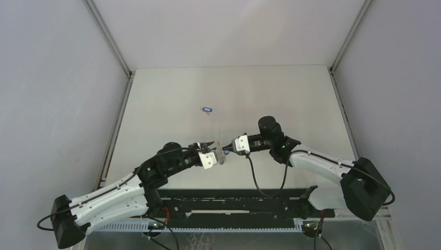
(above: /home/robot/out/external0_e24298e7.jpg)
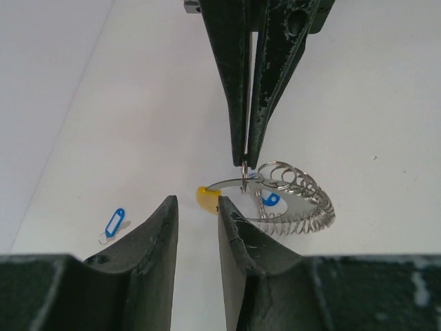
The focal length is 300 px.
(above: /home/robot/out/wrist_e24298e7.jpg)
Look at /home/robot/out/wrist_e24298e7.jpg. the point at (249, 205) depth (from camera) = 0.343 meters
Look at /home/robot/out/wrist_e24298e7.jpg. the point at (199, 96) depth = 0.445 meters
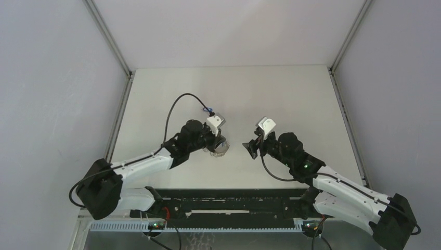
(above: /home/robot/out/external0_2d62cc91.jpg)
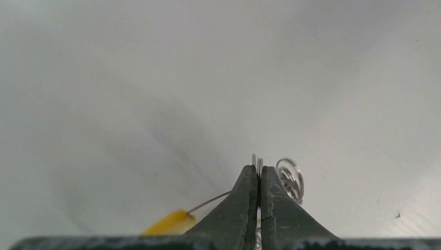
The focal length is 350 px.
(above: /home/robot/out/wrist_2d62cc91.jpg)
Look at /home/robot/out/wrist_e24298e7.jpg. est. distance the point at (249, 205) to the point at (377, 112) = 0.162 meters
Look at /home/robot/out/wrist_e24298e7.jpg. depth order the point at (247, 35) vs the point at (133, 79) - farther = the point at (133, 79)
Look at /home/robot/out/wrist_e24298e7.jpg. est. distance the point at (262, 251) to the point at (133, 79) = 0.541 meters
